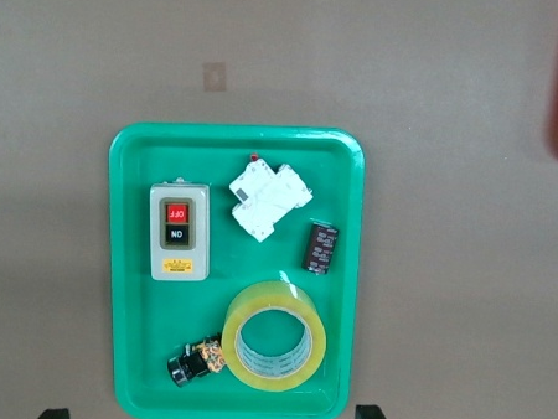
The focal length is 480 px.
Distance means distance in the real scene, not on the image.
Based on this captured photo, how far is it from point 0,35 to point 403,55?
0.421 meters

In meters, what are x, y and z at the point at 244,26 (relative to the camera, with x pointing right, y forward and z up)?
(-0.036, 0.505, 0.189)

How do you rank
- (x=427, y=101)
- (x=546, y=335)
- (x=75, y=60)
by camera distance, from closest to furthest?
(x=75, y=60)
(x=427, y=101)
(x=546, y=335)

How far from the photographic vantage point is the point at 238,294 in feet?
1.759

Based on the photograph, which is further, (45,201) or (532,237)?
(532,237)

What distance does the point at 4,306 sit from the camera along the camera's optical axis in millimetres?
525

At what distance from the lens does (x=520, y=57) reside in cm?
53.0

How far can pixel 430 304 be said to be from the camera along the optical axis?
1.839 ft

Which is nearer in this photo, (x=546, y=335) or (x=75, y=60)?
(x=75, y=60)

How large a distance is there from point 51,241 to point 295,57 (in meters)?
0.333

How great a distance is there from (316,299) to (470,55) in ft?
1.012

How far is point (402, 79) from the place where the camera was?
1.719ft

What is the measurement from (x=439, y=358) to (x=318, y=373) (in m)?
0.145

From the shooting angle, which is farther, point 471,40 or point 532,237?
point 532,237

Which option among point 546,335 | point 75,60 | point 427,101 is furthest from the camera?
point 546,335

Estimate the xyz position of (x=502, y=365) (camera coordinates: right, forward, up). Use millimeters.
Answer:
(265, 577, -185)

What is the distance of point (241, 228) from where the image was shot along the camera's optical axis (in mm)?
531

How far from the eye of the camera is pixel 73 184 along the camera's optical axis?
0.512 meters

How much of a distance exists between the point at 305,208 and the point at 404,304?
0.162m

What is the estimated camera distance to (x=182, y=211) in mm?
473

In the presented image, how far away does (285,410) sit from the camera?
541mm

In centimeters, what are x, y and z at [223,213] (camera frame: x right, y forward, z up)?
(-6.1, 52.7, -0.5)

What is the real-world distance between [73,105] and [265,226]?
0.791 feet
